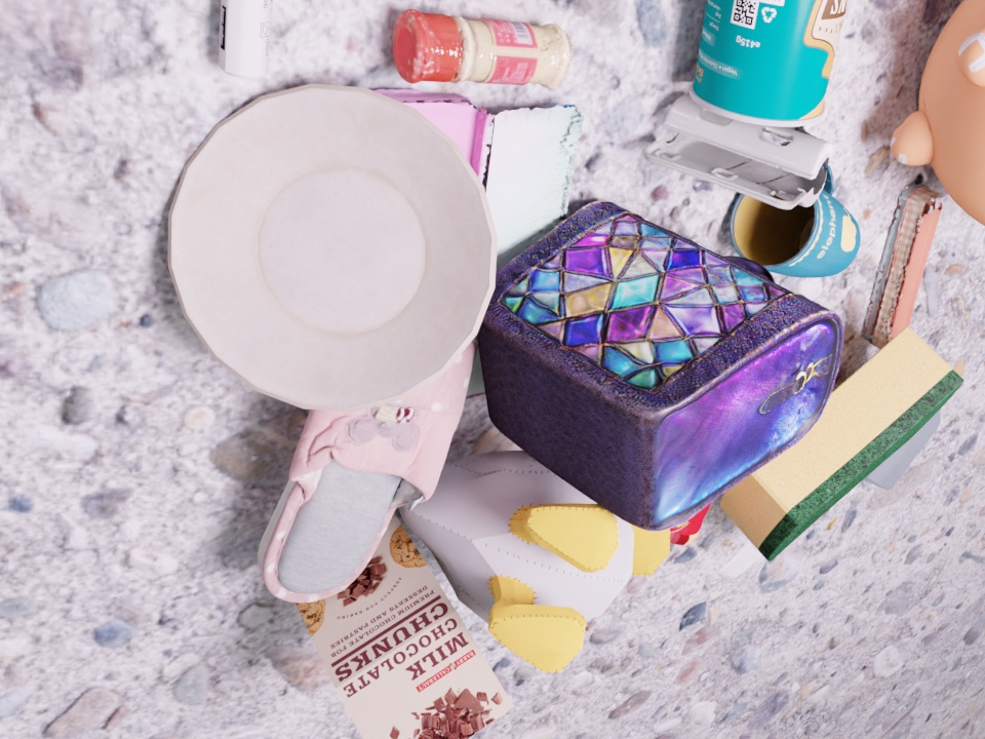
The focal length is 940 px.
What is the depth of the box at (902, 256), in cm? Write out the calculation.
Opposite edges: (925, 185), (881, 348)
True size ≈ 17.5 cm
Size in the image = √((925 − 881)² + (348 − 185)²) = 169 px
Depth = focal length × true size / size in the image = 940 × 17.5 / 169 = 97.3 cm
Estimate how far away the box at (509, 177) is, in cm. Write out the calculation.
Opposite edges: (377, 90), (565, 212)
True size ≈ 15.7 cm
Size in the image = √((565 − 377)² + (212 − 90)²) = 224 px
Depth = focal length × true size / size in the image = 940 × 15.7 / 224 = 65.9 cm
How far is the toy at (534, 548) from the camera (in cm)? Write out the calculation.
Opposite edges: (448, 463), (608, 607)
True size ≈ 17.3 cm
Size in the image = √((608 − 448)² + (607 − 463)²) = 215 px
Depth = focal length × true size / size in the image = 940 × 17.3 / 215 = 75.6 cm
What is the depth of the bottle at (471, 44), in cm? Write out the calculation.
Opposite edges: (392, 43), (570, 62)
True size ≈ 11.0 cm
Size in the image = √((570 − 392)² + (62 − 43)²) = 179 px
Depth = focal length × true size / size in the image = 940 × 11.0 / 179 = 57.8 cm
